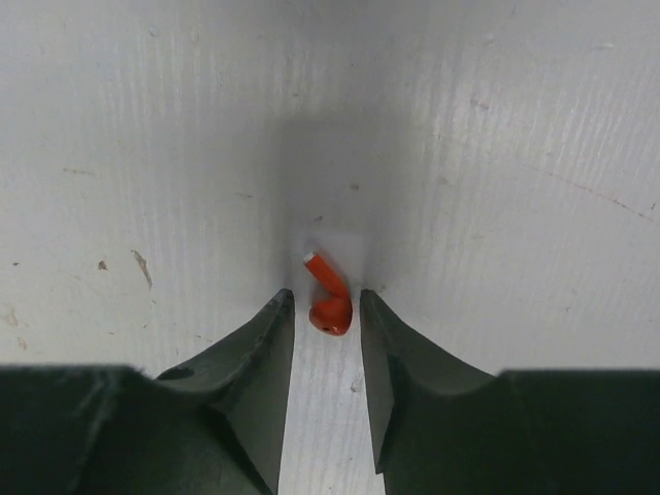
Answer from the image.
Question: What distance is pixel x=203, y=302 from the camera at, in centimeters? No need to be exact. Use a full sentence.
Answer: Relative to the camera, pixel x=203, y=302 sits at a depth of 16 centimeters.

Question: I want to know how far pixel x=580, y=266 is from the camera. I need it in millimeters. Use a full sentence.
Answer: Along the camera's viewing axis, pixel x=580, y=266 is 141 millimeters out.

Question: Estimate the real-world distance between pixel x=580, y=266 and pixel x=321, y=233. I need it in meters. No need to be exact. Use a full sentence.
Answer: Pixel x=321, y=233 lies at a distance from pixel x=580, y=266 of about 0.09 meters.

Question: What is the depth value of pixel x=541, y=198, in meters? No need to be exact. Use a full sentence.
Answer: The distance from the camera to pixel x=541, y=198 is 0.13 meters.

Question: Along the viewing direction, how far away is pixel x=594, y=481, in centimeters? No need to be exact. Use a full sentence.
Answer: Pixel x=594, y=481 is at a depth of 3 centimeters.

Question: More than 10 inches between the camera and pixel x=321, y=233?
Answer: no

